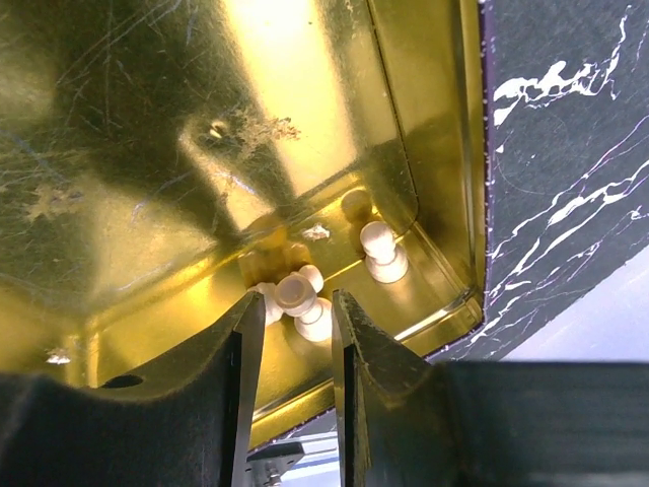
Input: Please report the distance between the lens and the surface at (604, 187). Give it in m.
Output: about 0.233 m
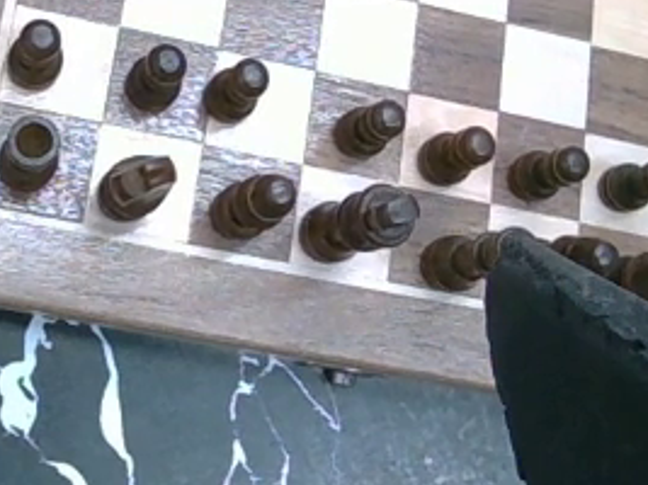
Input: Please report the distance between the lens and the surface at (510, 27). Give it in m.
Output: about 0.343 m
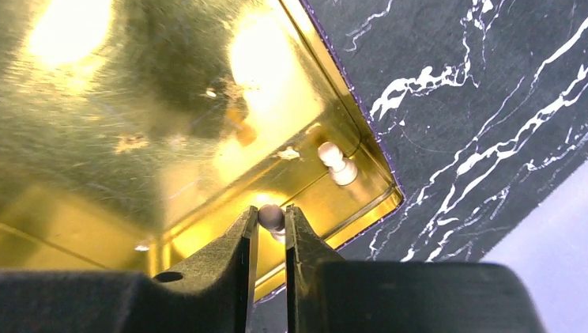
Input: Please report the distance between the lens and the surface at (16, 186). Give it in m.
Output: about 0.154 m
